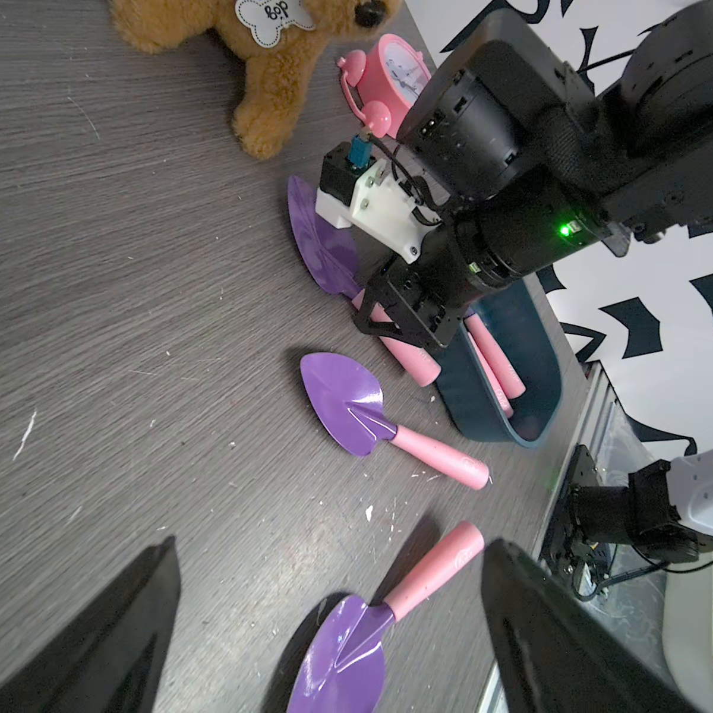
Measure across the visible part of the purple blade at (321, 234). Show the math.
Real size ≈ 11.4 cm
Edge pixels: (296, 176), (349, 298)
Size in pixels = √((349 - 296)² + (298 - 176)²) = 133 px
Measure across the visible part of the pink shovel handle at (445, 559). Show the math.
Real size ≈ 9.8 cm
Edge pixels: (390, 608), (478, 530)
Size in pixels = √((478 - 390)² + (608 - 530)²) = 118 px
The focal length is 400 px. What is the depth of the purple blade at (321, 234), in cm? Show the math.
Depth = focal length × real size / size in pixels = 400 × 11.4 / 133 = 34.3 cm
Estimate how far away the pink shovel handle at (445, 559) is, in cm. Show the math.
Depth = focal length × real size / size in pixels = 400 × 9.8 / 118 = 33.2 cm
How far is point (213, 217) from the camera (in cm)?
30.7
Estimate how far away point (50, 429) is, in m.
0.211
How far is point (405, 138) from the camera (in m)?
0.204
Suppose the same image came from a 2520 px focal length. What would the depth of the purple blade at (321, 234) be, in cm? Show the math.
Depth = focal length × real size / size in pixels = 2520 × 11.4 / 133 = 216.0 cm
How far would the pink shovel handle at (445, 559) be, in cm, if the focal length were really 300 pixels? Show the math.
Depth = focal length × real size / size in pixels = 300 × 9.8 / 118 = 24.9 cm
